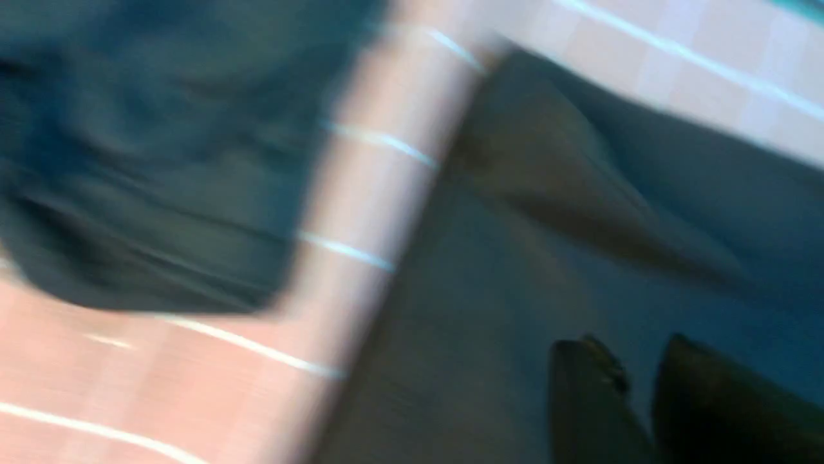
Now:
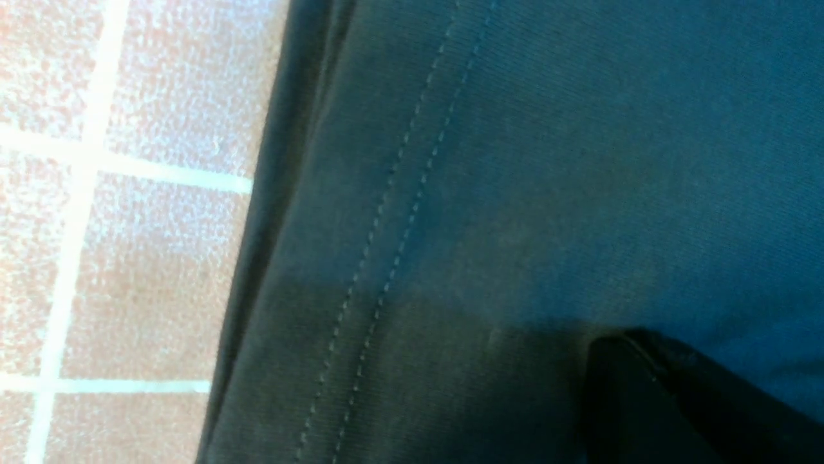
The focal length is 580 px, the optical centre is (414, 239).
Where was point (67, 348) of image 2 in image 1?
out of view
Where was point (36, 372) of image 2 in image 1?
out of view
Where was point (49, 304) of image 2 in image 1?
out of view
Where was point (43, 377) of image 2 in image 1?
out of view
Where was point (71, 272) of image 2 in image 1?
out of view
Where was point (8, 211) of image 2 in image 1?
out of view
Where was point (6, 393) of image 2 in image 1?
out of view
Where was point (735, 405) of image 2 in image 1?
on the gripper
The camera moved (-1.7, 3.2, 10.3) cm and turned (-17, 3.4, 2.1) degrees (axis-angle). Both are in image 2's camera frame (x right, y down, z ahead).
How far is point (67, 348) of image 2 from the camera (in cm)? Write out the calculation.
Match in image 1: out of view, so can't triangulate
Depth ≈ 9.7 cm
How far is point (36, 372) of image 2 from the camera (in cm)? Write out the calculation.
Match in image 1: out of view, so can't triangulate
Depth ≈ 9.6 cm
